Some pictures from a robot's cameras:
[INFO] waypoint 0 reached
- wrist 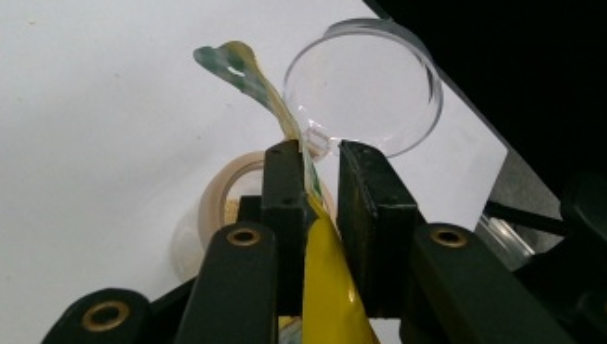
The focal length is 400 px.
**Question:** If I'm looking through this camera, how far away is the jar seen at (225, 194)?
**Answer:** 21.2 cm.

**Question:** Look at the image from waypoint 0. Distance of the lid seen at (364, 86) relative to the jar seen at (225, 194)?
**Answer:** 9.2 cm.

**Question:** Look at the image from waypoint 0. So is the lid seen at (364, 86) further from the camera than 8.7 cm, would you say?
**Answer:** Yes.

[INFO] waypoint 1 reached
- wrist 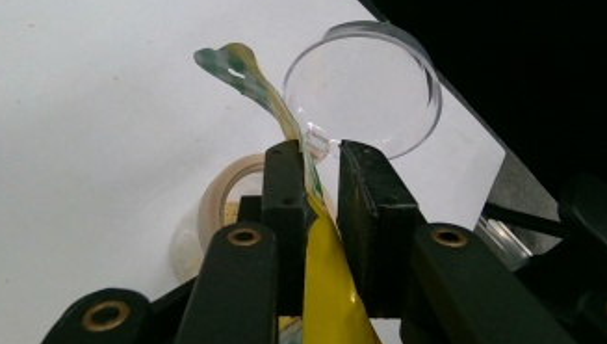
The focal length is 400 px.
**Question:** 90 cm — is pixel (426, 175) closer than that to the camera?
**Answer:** Yes.

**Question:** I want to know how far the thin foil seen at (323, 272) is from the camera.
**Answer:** 8.7 cm.

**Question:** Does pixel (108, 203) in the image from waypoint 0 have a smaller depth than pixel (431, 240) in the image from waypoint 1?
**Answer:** No.

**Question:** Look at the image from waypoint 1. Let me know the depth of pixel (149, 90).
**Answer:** 31.2 cm.

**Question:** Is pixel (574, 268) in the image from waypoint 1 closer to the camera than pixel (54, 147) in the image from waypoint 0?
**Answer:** No.

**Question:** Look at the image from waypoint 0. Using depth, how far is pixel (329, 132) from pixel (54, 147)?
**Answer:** 18.6 cm.

